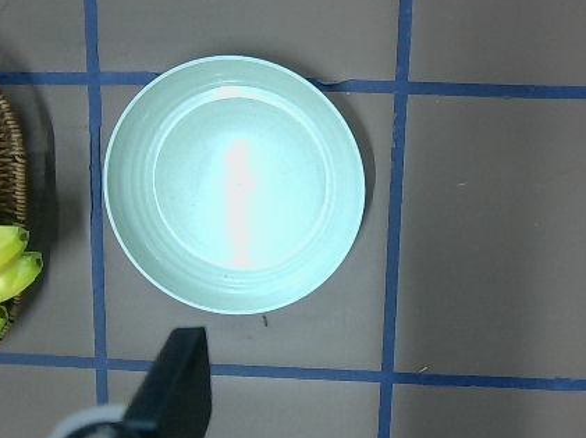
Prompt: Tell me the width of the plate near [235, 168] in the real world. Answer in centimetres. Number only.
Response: 19.7

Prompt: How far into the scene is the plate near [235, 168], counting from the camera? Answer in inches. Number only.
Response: 20.0

